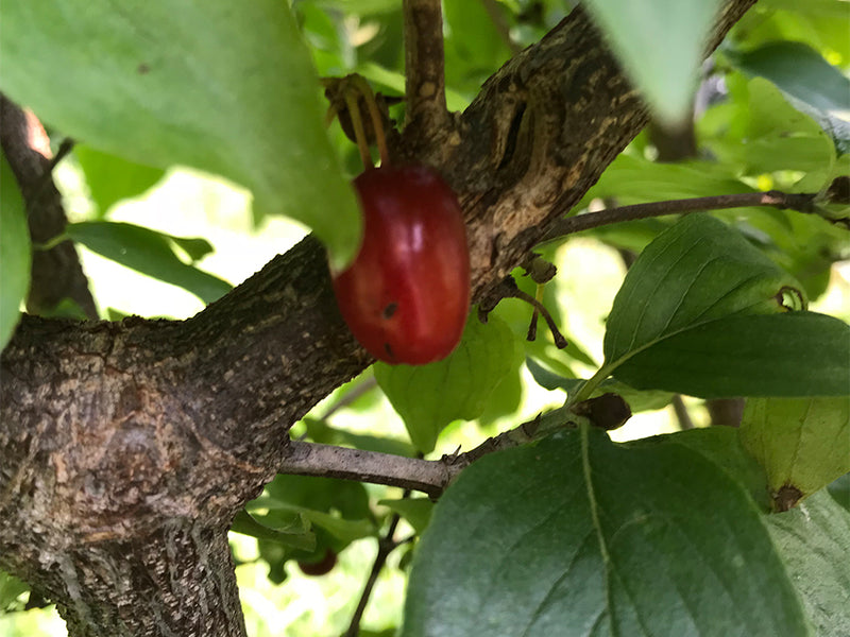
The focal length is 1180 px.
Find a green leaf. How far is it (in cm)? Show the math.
Pixel: (691, 285)
Opposite edges: (608, 323), (761, 253)
Size in the image = sqrt((761 - 608)**2 + (323 - 253)**2) = 168 px
True size ~ 1.9 cm
Depth = focal length * true size / size in the image = 1180 * 1.9 / 168 = 13.3 cm
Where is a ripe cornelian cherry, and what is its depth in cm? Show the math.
Pixel: (406, 268)
Opposite edges: (406, 361), (408, 166)
Size in the image = sqrt((408 - 406)**2 + (361 - 166)**2) = 195 px
True size ~ 1.7 cm
Depth = focal length * true size / size in the image = 1180 * 1.7 / 195 = 10.3 cm
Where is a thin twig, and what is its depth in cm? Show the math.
Pixel: (413, 467)
Opposite edges: (277, 471), (585, 418)
Size in the image = sqrt((585 - 277)**2 + (471 - 418)**2) = 313 px
True size ~ 3.5 cm
Depth = focal length * true size / size in the image = 1180 * 3.5 / 313 = 13.2 cm
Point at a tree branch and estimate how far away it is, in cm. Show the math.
Pixel: (681, 209)
Opposite edges: (551, 226), (815, 194)
Size in the image = sqrt((815 - 551)**2 + (226 - 194)**2) = 266 px
True size ~ 3.1 cm
Depth = focal length * true size / size in the image = 1180 * 3.1 / 266 = 13.8 cm
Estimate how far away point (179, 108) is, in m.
0.088
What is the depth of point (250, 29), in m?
0.093
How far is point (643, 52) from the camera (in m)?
0.074
